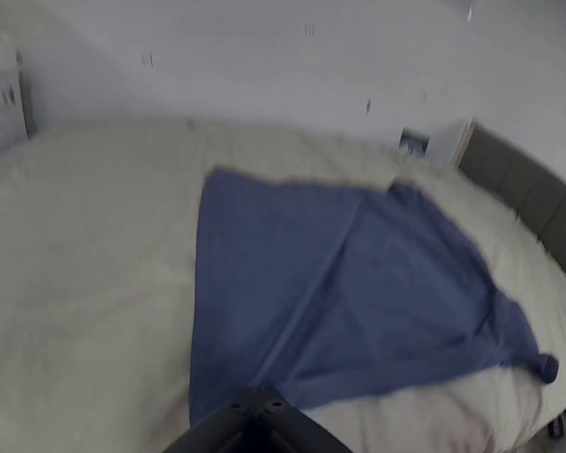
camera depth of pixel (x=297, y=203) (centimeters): 47.3
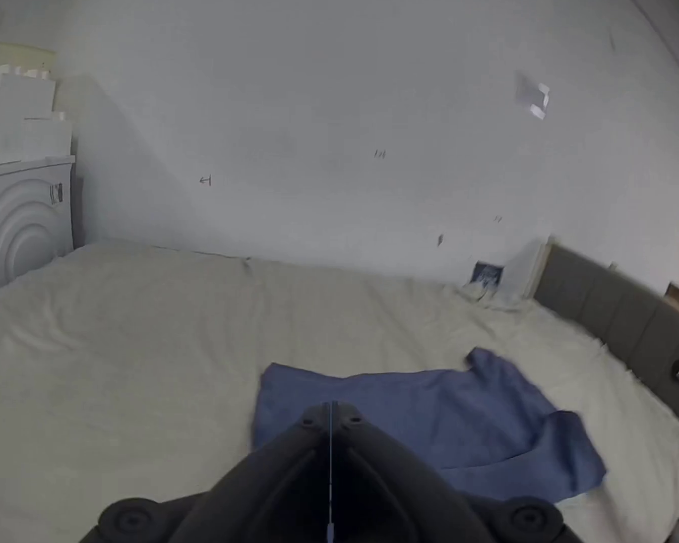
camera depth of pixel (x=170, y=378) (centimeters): 38.5
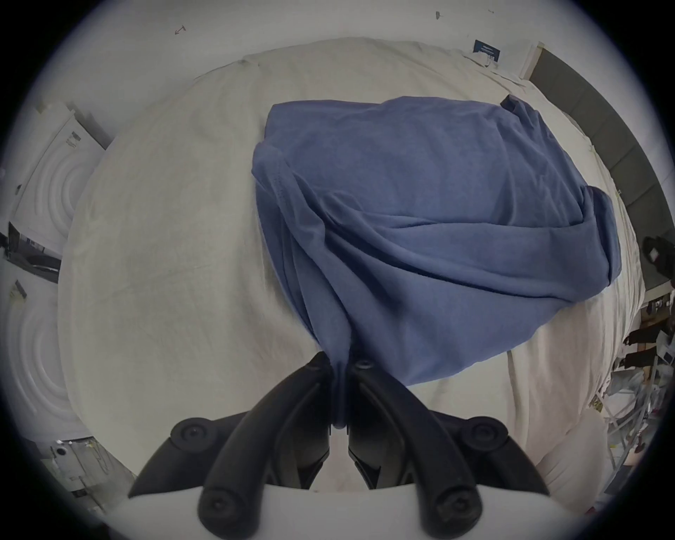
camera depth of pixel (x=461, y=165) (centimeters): 16.1
